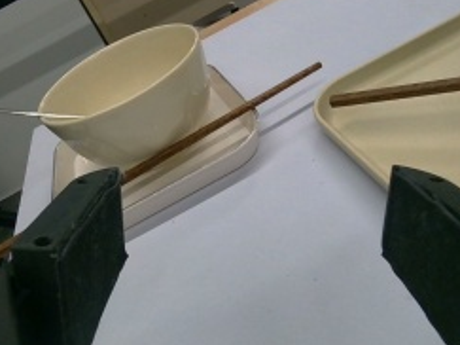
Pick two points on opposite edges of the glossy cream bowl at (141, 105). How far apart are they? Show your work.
Actual span: about 10.2 cm
Edge pixels: (64, 139), (204, 55)
Span in the image = sqrt((204 - 64)^2 + (139 - 55)^2) = 163 px
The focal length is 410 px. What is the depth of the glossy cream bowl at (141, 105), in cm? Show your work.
Depth = focal length * actual span / span in the image = 410 * 10.2 / 163 = 25.7 cm
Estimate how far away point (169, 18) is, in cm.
145.2
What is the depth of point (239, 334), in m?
0.176
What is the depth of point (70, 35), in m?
1.347
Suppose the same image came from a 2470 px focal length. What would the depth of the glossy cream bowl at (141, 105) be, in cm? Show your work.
Depth = focal length * actual span / span in the image = 2470 * 10.2 / 163 = 154.6 cm
